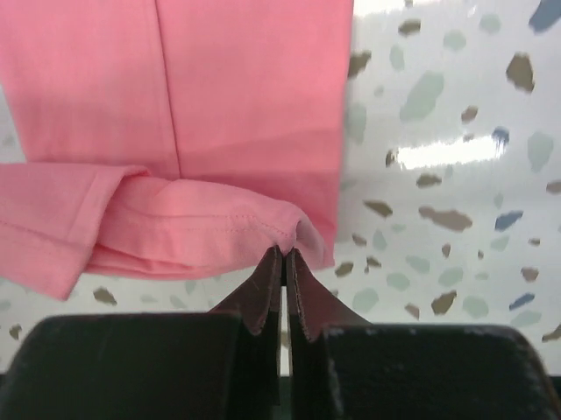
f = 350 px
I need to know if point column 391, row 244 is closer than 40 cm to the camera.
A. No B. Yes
B
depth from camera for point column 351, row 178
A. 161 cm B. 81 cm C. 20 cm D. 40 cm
C
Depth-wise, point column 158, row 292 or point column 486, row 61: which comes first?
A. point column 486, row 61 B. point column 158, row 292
A
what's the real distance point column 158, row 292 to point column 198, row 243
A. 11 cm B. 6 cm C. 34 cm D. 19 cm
A
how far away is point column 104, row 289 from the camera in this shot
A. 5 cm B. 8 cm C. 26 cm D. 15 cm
C
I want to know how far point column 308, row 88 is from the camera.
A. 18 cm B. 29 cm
A
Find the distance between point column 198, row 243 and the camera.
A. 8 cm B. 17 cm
B
